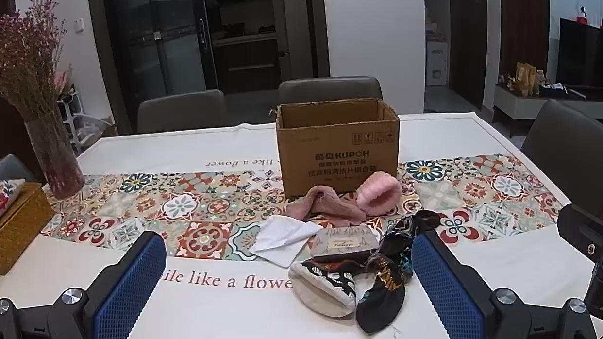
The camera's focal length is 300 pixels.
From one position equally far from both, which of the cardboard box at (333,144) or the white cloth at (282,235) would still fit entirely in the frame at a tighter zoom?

the white cloth

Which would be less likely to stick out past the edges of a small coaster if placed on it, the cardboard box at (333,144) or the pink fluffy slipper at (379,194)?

the pink fluffy slipper

